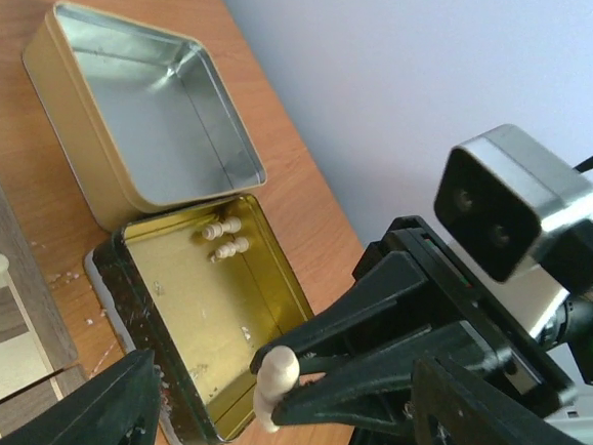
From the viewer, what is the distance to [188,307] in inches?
13.84

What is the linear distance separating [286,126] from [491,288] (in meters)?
0.53

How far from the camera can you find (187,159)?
43.4 centimetres

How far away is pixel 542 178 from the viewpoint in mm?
129

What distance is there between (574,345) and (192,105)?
42.7cm

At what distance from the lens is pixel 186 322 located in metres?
0.34

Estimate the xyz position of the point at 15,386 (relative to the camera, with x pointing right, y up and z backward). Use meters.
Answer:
(-0.153, -0.089, -0.208)

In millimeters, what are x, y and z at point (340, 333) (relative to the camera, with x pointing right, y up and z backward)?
(17, -44, -157)

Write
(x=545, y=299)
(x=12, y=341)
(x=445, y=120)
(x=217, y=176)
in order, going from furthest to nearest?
1. (x=445, y=120)
2. (x=217, y=176)
3. (x=12, y=341)
4. (x=545, y=299)

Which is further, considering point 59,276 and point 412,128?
point 412,128

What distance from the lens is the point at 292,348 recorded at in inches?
5.85

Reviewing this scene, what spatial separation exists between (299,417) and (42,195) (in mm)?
258

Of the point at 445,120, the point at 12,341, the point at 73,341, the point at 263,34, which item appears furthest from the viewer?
the point at 263,34

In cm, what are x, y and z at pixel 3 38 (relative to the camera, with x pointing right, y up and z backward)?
(-23.9, 15.0, -31.7)

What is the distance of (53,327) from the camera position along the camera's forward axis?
0.23 meters

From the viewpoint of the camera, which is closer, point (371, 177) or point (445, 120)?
point (445, 120)

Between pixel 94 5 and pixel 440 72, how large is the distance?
0.49 meters

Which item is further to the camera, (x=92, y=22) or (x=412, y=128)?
(x=412, y=128)

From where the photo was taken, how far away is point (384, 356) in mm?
147

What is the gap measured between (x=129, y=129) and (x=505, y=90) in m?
0.54

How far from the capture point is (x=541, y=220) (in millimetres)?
123

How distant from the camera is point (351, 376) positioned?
0.468 ft

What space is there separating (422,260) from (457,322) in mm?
31
